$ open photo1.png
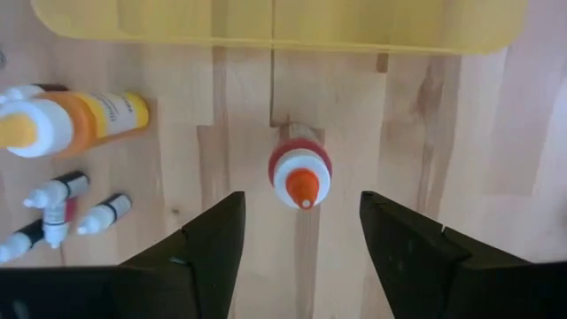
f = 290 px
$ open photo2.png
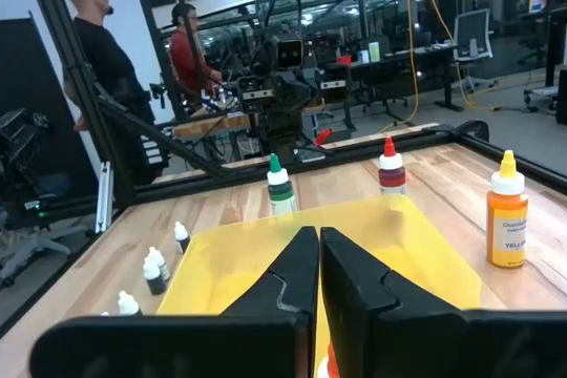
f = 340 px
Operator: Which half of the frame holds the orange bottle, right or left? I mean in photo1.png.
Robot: Left.
